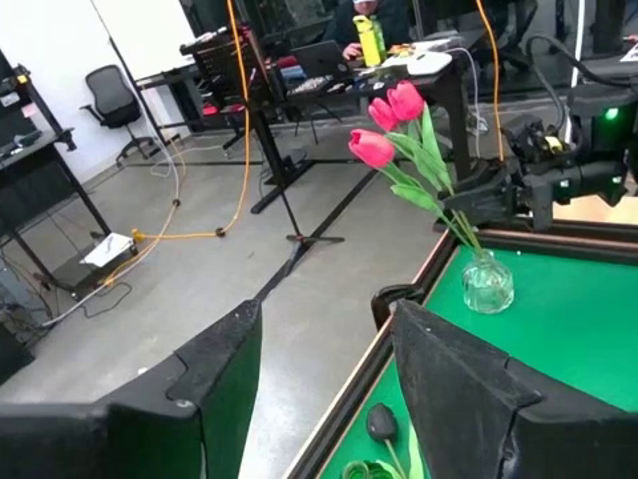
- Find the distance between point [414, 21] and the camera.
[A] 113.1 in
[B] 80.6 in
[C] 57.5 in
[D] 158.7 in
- A
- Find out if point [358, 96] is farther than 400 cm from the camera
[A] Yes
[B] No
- B
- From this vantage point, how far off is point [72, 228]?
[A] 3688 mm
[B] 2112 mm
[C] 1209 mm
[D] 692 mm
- A
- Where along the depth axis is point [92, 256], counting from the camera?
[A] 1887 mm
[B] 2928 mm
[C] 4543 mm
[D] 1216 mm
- B
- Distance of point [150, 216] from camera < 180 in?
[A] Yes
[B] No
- A
